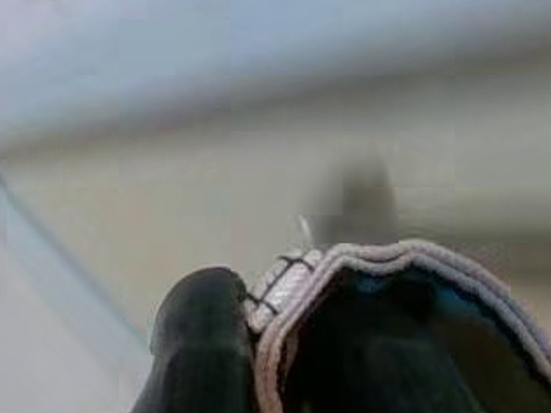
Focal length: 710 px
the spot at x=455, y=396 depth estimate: 6.5 cm
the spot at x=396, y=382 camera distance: 6.7 cm
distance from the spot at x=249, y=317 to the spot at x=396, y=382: 1.9 cm
